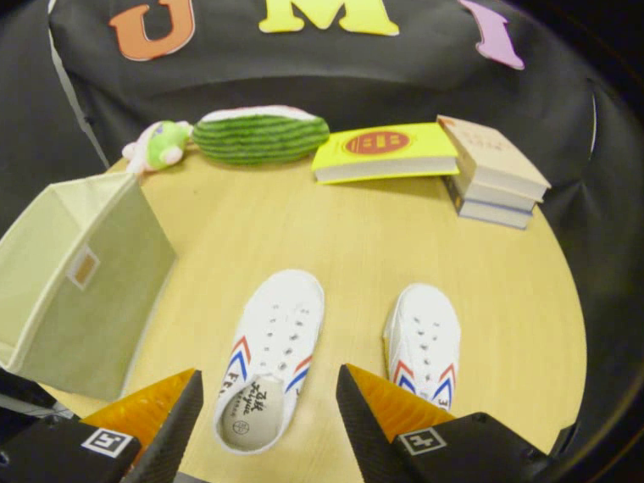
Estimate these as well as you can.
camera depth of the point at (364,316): 32 cm.
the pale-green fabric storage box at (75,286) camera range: 17 cm.
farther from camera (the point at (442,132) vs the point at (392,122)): The point at (392,122).
